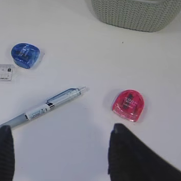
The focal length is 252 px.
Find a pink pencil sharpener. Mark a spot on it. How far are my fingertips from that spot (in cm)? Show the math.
Where the fingertips would meet: at (59, 131), depth ≈ 12.1 cm
Pink pencil sharpener: at (129, 105), depth ≈ 33.8 cm
Ahead = object depth − fingertip depth = 33.8 − 12.1 = 21.7 cm
Right of the fingertips ≈ 9.1 cm
Down from the fingertips ≈ 1.0 cm
Distance = √(ahead² + right² + down²) = √(21.7² + 9.1² + 1.0²) = 23.6 cm
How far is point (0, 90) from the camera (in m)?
0.378
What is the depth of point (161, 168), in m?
0.080
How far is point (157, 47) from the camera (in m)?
0.399
